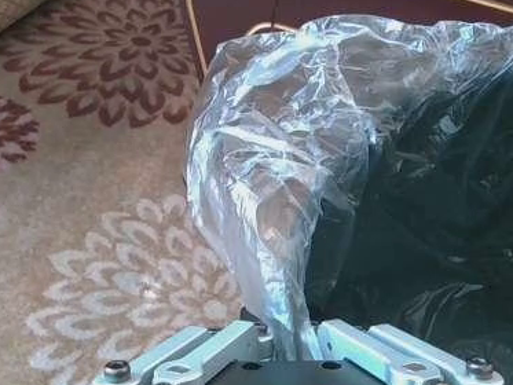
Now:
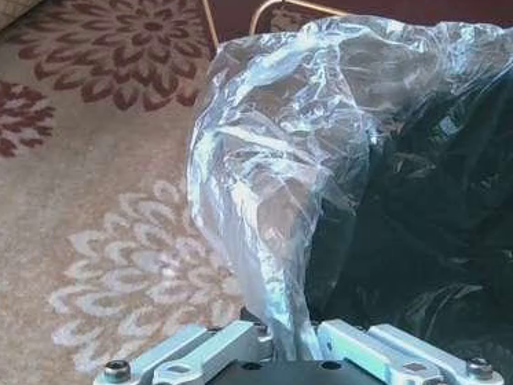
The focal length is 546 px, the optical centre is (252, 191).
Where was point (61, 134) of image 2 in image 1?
[44, 149]
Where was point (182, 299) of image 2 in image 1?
[163, 322]
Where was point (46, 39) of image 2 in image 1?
[32, 51]
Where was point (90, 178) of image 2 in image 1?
[72, 195]
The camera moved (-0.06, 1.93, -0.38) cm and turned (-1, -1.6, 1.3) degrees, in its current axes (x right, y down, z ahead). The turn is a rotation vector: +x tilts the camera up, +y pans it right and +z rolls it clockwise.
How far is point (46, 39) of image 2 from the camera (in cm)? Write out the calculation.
In image 1: (32, 51)
Lens distortion: small
Without the rotation = (32, 51) rotated by (1, 1.6, -1.3) degrees = (45, 47)
Disparity in y = 47 - 39 = 8 px, too small to triangulate
Estimated depth: about 110.6 cm
